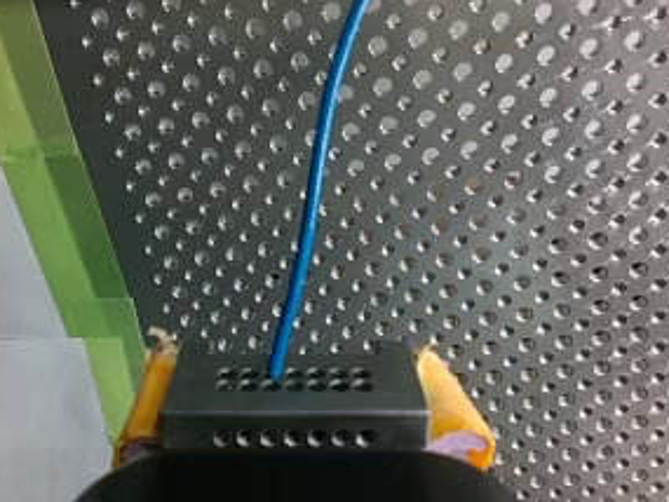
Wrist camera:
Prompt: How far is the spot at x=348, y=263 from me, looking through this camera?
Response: 41.0 cm

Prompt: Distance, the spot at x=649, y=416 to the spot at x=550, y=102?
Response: 20.0 cm

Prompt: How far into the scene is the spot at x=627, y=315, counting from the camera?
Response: 40.8 cm

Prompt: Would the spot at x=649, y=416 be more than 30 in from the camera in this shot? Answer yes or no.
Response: no

